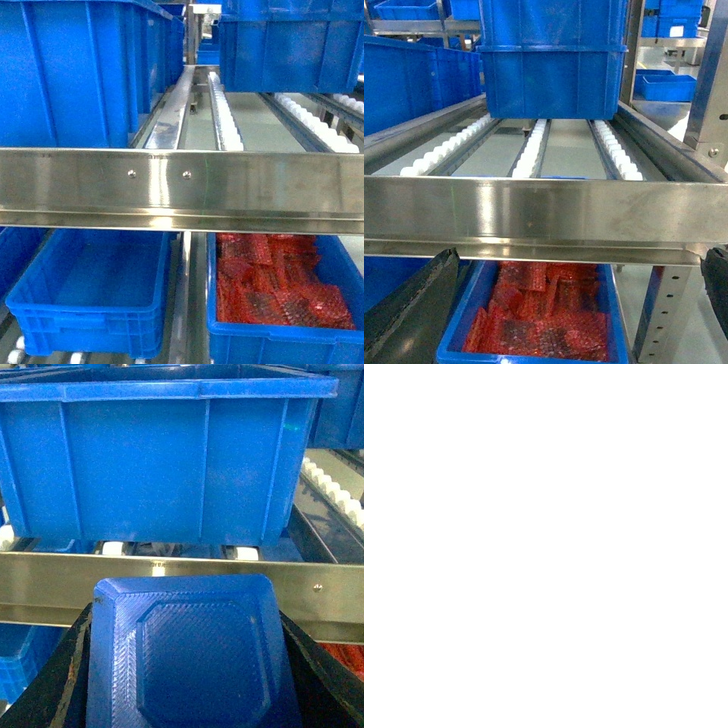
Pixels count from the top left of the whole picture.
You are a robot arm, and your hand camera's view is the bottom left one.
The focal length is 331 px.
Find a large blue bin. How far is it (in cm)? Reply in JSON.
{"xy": [139, 459], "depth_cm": 32.3}
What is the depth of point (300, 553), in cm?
38.5
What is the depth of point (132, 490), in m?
0.341
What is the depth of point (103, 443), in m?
0.319
